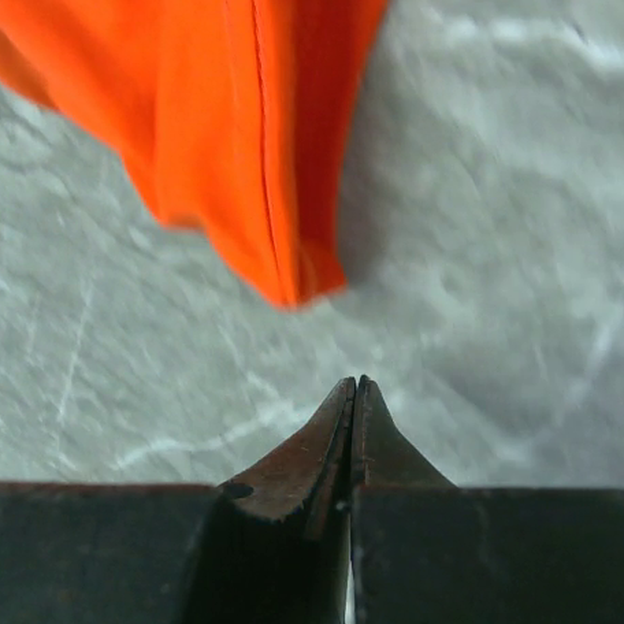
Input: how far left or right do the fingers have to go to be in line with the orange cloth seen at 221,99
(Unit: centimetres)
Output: Left by 3.5 cm
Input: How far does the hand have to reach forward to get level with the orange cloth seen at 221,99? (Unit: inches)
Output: 2.1 in
